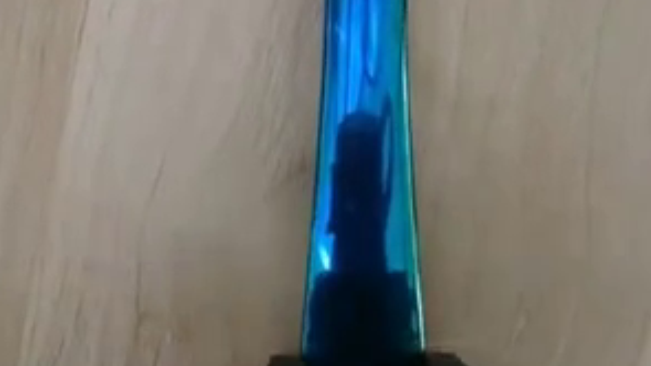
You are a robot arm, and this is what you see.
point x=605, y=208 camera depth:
107 millimetres
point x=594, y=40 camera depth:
106 millimetres
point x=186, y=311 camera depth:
105 millimetres
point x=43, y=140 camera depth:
105 millimetres
